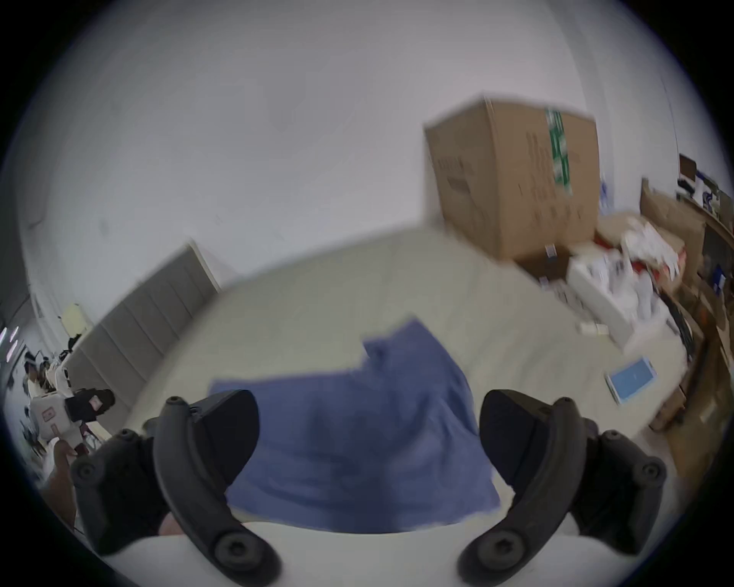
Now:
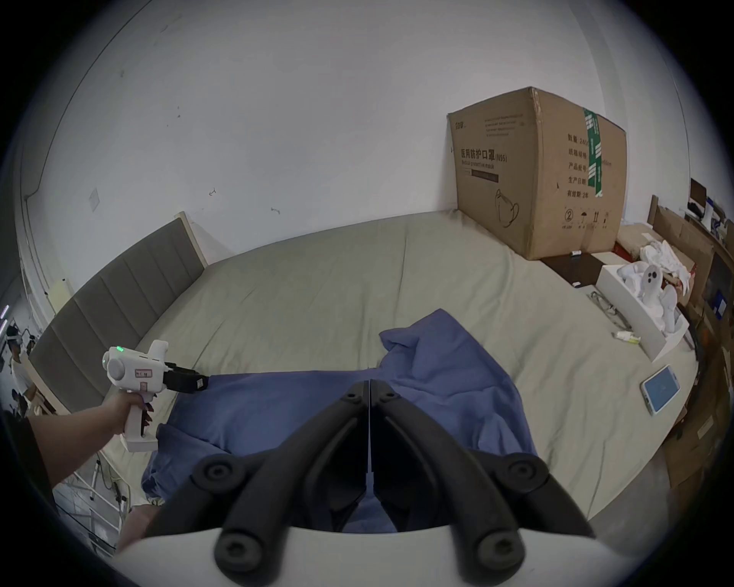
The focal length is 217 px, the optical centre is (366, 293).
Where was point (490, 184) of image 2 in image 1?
[463, 191]
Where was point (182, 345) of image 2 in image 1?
[200, 359]
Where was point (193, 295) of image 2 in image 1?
[208, 316]
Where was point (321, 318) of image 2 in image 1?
[317, 329]
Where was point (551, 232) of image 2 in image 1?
[519, 232]
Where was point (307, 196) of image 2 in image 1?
[302, 218]
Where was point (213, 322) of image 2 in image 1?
[230, 338]
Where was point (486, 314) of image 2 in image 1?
[451, 317]
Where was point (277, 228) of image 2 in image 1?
[279, 249]
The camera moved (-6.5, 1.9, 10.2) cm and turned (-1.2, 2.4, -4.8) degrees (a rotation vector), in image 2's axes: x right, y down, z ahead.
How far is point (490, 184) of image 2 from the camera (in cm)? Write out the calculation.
In image 1: (463, 191)
Lens distortion: too large to triangulate
Depth by eye: about 63.2 cm
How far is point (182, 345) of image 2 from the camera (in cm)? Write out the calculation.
In image 1: (200, 359)
Lens distortion: too large to triangulate
Depth by eye: about 48.7 cm
